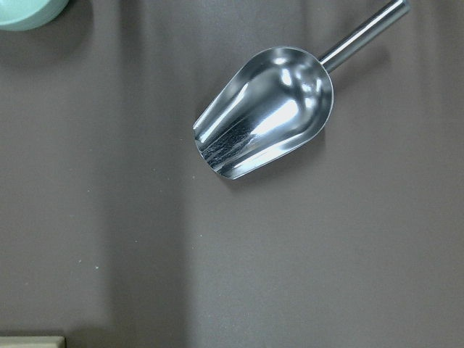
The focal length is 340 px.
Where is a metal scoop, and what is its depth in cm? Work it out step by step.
Pixel: (264, 113)
Edge pixels: (272, 48), (332, 107)
Span in the image = sqrt((332 - 272)^2 + (107 - 48)^2) = 84 px
Real span ≈ 8.1 cm
Distance = focal length * real span / span in the image = 340 * 8.1 / 84 = 32.8 cm
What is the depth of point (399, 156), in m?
0.354
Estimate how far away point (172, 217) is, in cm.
35.9
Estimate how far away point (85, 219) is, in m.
0.360
